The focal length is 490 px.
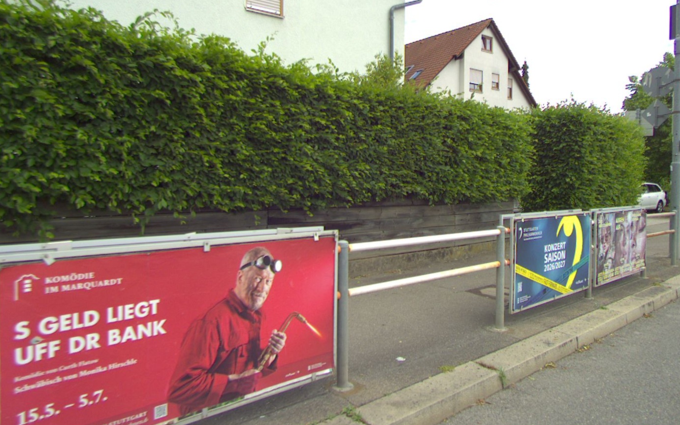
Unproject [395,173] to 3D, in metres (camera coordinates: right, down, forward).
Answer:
(0.79, -0.54, 6.92)

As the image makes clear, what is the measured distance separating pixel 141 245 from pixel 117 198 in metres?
0.51

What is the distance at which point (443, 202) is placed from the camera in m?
8.33

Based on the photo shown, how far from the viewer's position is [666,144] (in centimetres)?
2368

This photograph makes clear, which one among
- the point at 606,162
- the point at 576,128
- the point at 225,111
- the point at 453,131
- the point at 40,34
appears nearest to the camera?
the point at 40,34

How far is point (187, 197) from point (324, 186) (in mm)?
1722

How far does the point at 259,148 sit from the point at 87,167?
177 cm

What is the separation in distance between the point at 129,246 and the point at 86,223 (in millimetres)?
453

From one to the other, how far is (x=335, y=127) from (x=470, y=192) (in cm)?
299

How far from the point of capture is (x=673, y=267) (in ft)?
26.7

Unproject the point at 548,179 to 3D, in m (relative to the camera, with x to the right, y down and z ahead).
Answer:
(4.81, -0.73, 11.14)

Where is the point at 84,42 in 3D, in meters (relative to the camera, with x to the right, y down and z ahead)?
(-2.21, -1.41, 4.18)

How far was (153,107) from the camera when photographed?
4.66 m

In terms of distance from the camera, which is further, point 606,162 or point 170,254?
point 606,162

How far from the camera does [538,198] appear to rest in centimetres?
1137

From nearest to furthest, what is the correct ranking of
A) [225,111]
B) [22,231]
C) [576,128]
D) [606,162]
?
[22,231] < [225,111] < [576,128] < [606,162]

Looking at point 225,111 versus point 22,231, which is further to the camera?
point 225,111

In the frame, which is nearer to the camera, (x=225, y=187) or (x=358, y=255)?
(x=225, y=187)

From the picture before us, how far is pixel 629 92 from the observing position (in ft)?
84.7

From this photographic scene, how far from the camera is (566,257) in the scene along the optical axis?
5537 mm

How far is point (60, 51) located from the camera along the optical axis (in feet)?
13.4

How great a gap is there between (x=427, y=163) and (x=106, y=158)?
4576 millimetres

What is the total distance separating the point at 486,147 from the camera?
828cm
